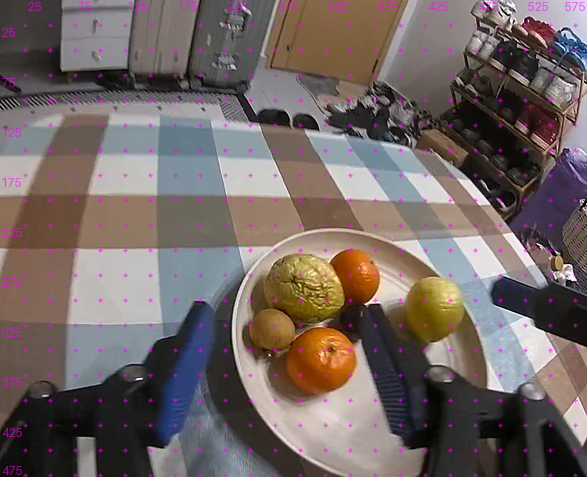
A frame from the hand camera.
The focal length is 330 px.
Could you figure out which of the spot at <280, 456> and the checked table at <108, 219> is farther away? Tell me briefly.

The checked table at <108, 219> is deeper.

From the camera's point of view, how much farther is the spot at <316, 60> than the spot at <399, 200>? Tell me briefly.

by 176.1 cm

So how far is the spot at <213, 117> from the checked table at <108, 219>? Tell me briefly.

About 121.5 cm, straight-line.

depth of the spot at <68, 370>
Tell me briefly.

15.1 cm from the camera.

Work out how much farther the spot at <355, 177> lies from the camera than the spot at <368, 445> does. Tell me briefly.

By about 22.2 cm.

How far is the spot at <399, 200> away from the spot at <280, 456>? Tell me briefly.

That's roughly 31.7 cm.

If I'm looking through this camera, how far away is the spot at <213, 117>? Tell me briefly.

I'd say 132.7 cm.

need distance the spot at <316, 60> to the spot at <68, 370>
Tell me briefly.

Around 244.2 cm, point to point.

